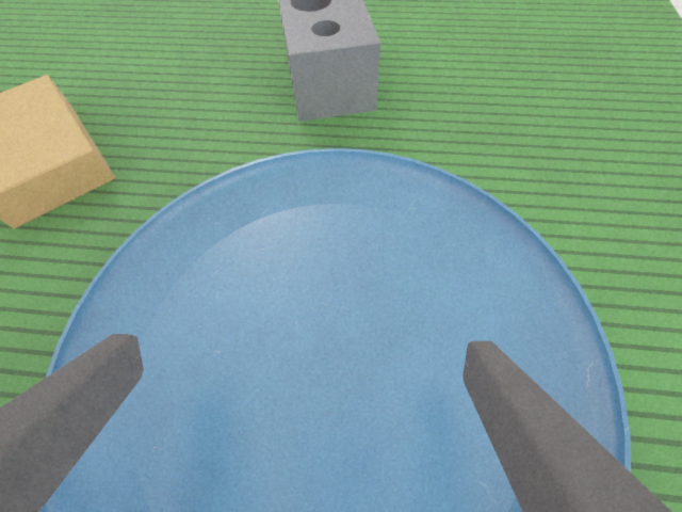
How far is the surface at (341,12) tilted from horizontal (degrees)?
0 deg
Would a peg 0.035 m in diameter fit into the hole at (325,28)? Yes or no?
No
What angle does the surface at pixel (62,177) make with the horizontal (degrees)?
90 deg
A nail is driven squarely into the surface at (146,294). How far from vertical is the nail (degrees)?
20 deg
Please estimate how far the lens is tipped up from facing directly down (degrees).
30 deg
